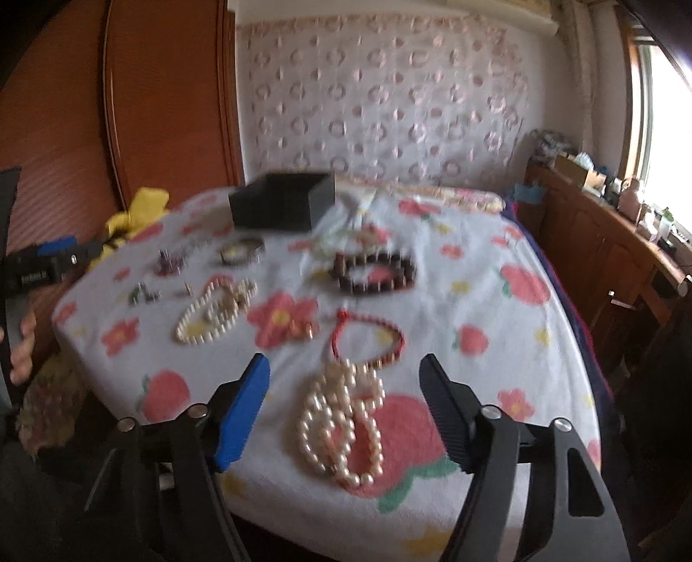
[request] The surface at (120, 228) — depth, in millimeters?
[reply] 568mm
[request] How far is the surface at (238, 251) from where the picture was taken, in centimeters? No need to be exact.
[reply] 32cm
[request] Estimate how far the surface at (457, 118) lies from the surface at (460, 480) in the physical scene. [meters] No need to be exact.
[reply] 2.21m
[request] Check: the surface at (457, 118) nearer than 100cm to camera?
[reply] no
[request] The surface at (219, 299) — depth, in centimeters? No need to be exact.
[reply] 25cm
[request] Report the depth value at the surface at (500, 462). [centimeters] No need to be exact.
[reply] 5cm
